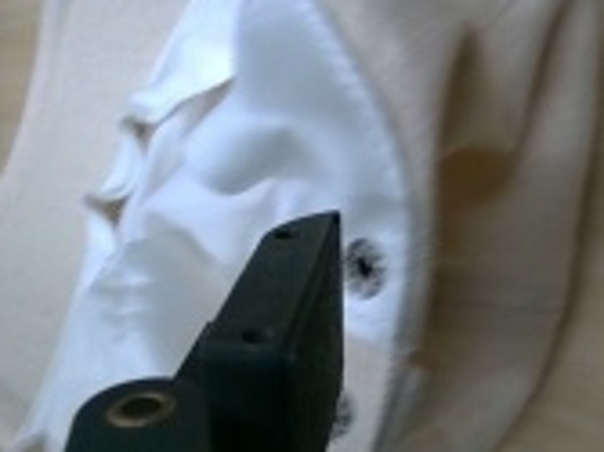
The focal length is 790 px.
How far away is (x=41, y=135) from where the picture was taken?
335 millimetres

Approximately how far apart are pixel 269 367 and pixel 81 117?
0.844 feet

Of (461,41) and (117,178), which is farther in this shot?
(117,178)

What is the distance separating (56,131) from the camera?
0.33 meters

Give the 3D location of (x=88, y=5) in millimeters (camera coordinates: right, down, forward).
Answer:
(-74, -78, 294)

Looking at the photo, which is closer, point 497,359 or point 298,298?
point 298,298

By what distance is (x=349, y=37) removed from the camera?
0.14 meters

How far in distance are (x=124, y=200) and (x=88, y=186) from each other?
0.135 ft

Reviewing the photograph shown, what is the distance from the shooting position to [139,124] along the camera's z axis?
273mm

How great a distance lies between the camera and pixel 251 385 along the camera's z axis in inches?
2.86

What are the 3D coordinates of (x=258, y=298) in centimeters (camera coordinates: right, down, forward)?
(-0.4, 0.7, 8.2)

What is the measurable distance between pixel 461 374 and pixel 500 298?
0.75 inches

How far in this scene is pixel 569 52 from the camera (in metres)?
0.17

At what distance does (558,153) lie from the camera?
0.17 m

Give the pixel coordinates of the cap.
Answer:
(262, 153)

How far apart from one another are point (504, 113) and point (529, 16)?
2.3 cm

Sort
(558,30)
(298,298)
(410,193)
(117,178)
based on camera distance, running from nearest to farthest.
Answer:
(298,298), (410,193), (558,30), (117,178)

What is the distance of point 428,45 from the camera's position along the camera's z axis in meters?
0.14
